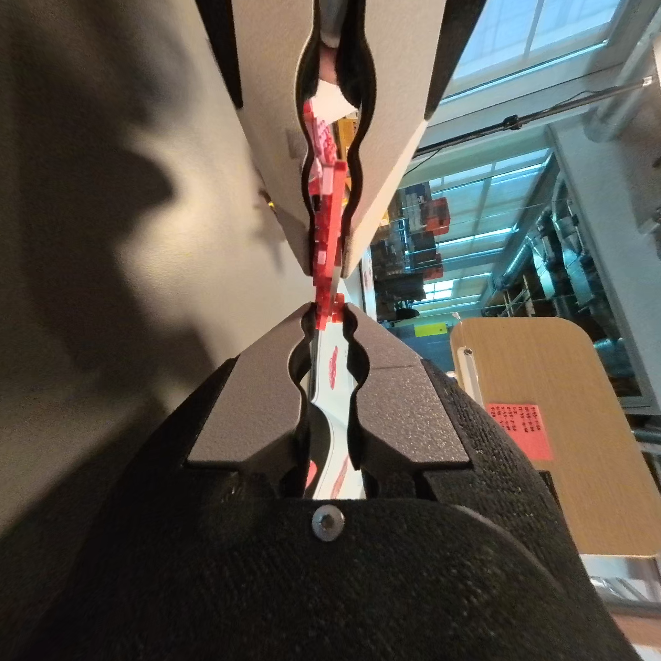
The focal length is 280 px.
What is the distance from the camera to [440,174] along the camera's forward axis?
338.9 cm

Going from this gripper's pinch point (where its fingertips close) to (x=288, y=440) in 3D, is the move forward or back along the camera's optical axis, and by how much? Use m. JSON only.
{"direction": "back", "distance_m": 0.084}

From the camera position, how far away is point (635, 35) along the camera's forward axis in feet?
8.14

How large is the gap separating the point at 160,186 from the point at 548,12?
157.92 inches

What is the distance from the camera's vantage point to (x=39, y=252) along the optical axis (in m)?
0.07

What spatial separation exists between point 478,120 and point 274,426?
4.08 m

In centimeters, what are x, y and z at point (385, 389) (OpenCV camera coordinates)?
(1.6, 1.8, 8.3)

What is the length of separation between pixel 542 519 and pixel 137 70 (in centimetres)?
19.2

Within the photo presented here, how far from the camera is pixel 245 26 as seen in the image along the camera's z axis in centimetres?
8.5

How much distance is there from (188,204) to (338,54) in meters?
0.09

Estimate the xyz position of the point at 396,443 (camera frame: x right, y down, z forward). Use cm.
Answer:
(1.6, 2.8, 6.8)

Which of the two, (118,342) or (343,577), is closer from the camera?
(343,577)

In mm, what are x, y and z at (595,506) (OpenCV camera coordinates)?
(356, 236, 372)

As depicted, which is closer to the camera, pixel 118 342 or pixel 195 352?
pixel 118 342

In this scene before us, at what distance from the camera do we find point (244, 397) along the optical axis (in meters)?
0.08

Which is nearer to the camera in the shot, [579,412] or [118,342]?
[118,342]

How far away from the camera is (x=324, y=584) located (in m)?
0.04

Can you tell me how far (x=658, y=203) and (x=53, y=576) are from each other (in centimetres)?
392.6

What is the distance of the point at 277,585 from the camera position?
0.141ft

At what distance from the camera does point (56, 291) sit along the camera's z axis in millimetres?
76

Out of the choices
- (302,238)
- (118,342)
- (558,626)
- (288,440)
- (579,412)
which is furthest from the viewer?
(579,412)

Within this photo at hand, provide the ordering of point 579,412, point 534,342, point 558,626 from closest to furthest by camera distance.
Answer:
point 558,626, point 579,412, point 534,342

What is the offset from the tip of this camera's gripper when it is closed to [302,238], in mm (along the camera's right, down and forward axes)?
(-11, -24, -39)

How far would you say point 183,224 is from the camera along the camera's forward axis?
0.12 meters

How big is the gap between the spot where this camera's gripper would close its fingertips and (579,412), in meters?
0.49

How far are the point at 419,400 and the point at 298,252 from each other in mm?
78

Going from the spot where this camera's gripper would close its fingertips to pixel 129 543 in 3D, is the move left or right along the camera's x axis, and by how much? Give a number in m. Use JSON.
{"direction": "left", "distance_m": 0.036}
